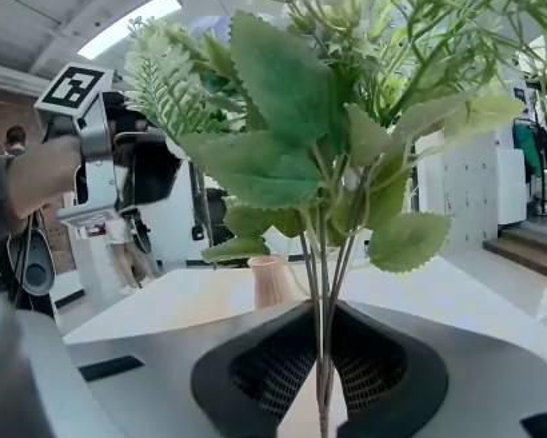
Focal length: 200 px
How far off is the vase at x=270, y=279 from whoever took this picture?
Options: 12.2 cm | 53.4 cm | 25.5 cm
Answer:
25.5 cm
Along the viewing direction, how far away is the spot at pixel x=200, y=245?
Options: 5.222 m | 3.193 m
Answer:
3.193 m
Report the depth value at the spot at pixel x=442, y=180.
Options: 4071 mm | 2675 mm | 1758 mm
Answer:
1758 mm
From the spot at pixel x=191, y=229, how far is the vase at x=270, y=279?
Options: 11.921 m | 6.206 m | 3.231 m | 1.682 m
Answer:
3.231 m
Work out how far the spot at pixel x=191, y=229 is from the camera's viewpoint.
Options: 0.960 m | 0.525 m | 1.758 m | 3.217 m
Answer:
3.217 m
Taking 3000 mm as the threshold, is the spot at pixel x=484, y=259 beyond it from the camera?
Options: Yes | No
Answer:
No
